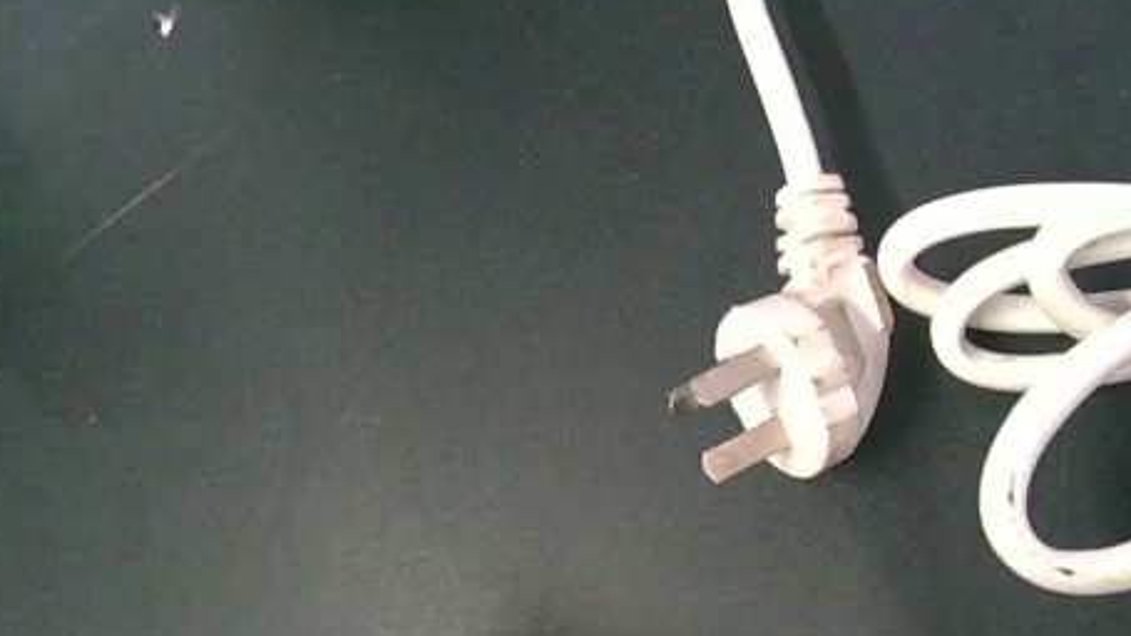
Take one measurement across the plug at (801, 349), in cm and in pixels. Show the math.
Physical span ≈ 5.2 cm
Edges: (732, 476), (861, 241)
Span in the image = √((861 - 732)² + (476 - 241)²) = 268 px
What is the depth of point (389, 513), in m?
0.226
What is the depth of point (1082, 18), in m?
0.196
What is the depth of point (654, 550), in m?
0.205
